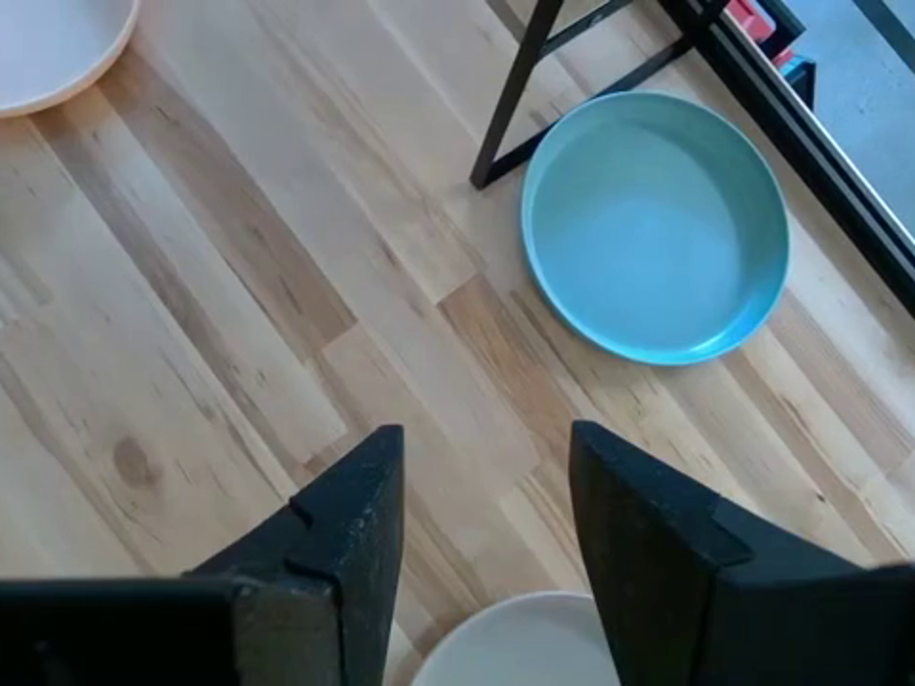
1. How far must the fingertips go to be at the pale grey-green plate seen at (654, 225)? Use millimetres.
The pale grey-green plate seen at (654, 225) is 356 millimetres away.
